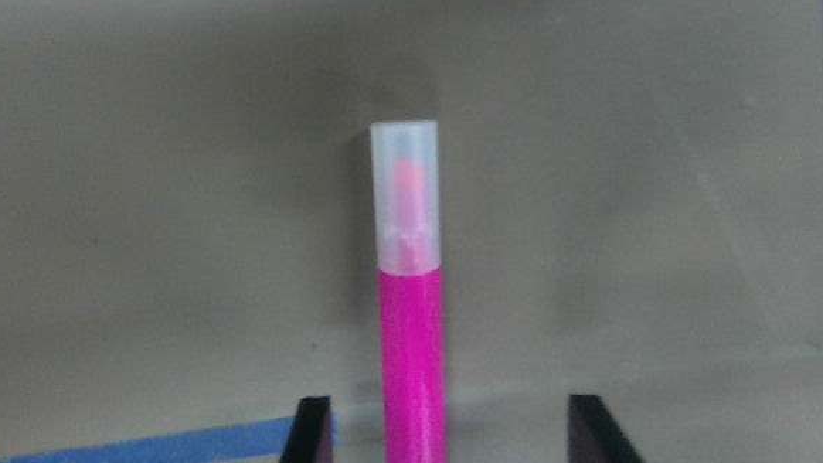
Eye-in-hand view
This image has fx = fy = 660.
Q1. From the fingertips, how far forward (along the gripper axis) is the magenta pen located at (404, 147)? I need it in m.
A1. 0.014

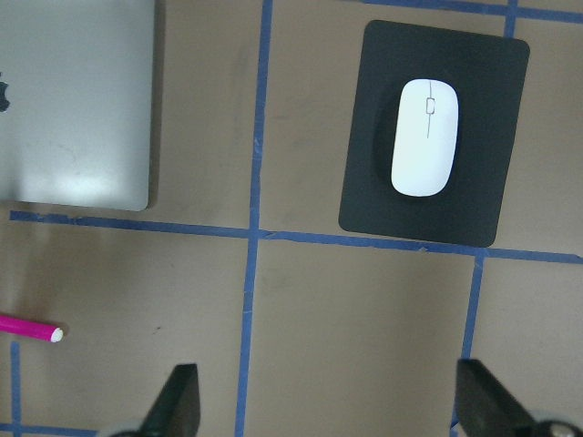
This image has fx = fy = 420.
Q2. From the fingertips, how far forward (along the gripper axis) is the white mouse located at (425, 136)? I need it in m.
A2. 0.255

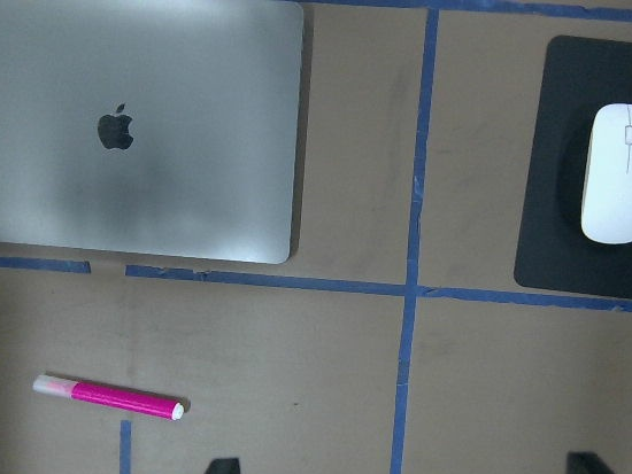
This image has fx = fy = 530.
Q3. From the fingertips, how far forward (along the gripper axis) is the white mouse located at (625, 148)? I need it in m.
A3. 0.277

